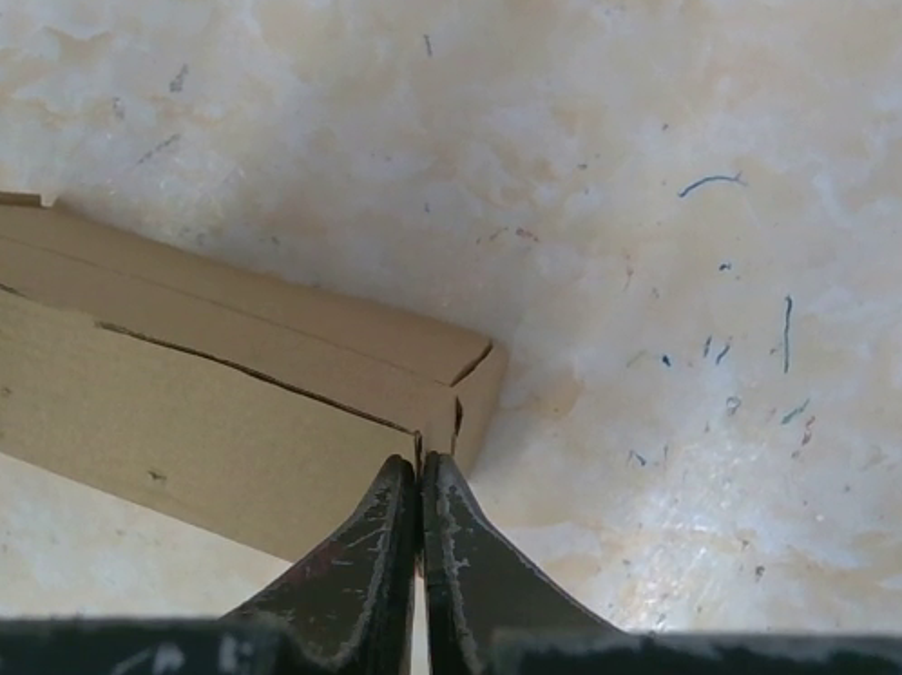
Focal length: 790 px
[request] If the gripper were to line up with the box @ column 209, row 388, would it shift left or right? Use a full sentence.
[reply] Compared with the jaws, the box @ column 209, row 388 is off to the left.
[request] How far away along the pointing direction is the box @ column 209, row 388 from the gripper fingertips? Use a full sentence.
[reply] The gripper's remaining advance to be level with the box @ column 209, row 388 is 0.032 m.
